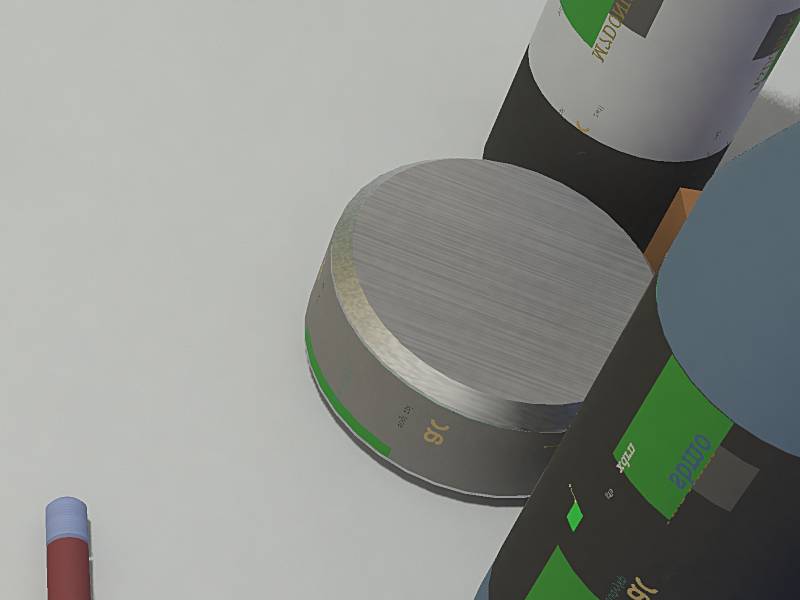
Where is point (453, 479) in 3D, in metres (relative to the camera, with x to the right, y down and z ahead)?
(0.012, 0.042, 0.439)

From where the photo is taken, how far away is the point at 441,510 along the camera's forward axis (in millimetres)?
442

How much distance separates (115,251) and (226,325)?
3.4cm

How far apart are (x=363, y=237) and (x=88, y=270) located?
7.0 cm

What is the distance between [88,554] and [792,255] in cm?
17.0

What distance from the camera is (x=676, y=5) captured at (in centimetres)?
44.9

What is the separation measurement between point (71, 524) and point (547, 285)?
12.6 centimetres

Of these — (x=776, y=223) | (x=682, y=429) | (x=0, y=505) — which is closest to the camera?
(x=776, y=223)

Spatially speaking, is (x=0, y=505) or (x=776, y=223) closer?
(x=776, y=223)

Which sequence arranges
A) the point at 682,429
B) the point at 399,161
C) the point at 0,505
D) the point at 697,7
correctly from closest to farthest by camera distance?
the point at 682,429 → the point at 0,505 → the point at 697,7 → the point at 399,161

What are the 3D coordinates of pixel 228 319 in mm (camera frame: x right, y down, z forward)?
(-42, 5, 463)

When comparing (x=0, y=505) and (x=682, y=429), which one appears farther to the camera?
(x=0, y=505)

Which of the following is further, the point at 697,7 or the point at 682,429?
the point at 697,7

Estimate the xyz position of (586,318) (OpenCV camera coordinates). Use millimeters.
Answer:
(44, 4, 447)

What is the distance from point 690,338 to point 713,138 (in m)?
0.166

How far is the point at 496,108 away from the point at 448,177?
3.26 inches

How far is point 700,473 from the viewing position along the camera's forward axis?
1.106 feet

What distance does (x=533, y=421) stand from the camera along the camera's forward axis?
42.5 centimetres

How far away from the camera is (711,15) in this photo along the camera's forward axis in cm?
44.9

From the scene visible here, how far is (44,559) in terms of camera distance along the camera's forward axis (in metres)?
0.404

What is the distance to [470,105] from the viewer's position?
1.774ft

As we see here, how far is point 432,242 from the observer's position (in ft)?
1.474

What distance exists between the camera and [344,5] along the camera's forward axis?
55.5cm
